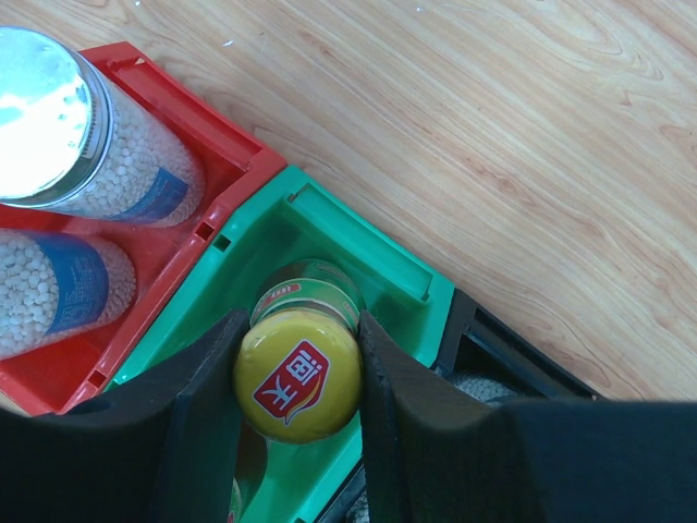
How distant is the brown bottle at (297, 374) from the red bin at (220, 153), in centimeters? Roughly 18.0 cm in a straight line.
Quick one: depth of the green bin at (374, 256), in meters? 0.265 m from the camera.
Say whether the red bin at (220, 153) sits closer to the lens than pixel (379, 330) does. nope
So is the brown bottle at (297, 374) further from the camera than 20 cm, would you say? nope
